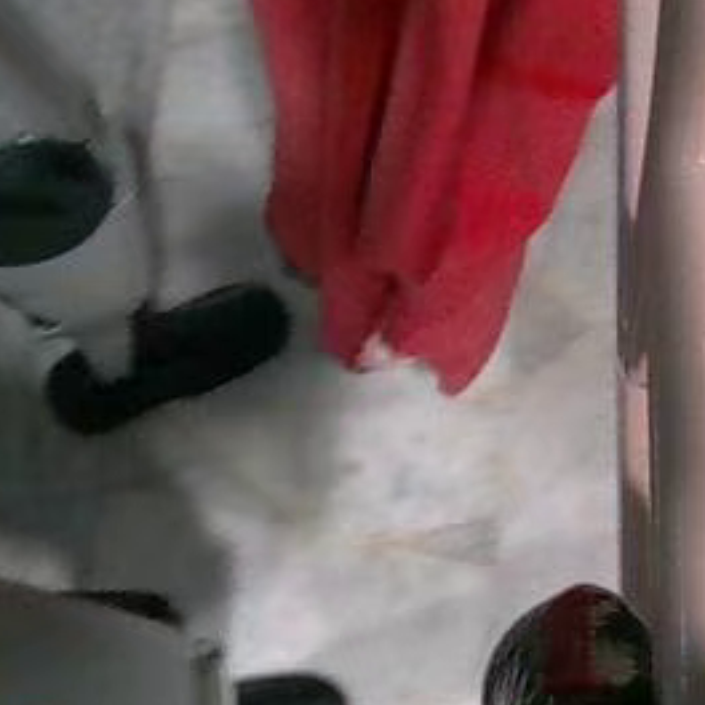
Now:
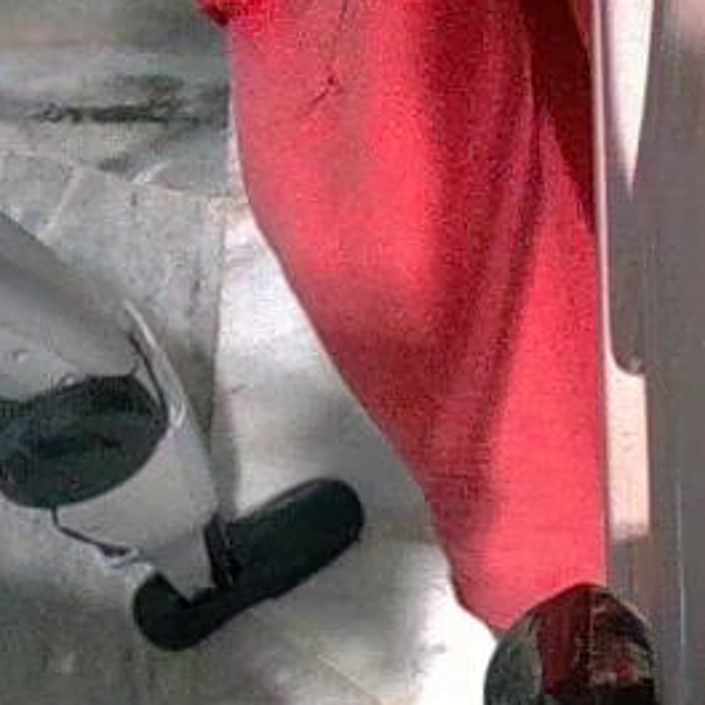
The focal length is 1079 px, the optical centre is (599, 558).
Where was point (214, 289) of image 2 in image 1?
[156, 68]
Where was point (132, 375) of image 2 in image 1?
[85, 144]
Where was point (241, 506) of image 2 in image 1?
[166, 298]
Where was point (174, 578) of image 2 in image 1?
[96, 361]
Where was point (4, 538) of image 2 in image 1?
out of view
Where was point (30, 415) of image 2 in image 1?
out of view
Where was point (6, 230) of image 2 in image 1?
out of view
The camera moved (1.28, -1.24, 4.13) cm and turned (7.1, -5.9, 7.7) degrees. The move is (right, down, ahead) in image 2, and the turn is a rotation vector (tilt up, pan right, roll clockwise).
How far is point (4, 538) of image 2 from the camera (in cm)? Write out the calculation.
Same point in image 1: out of view, so can't triangulate
Depth by eye: about 82.7 cm
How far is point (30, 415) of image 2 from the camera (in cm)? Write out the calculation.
Same point in image 1: out of view, so can't triangulate
Depth by eye: about 46.6 cm
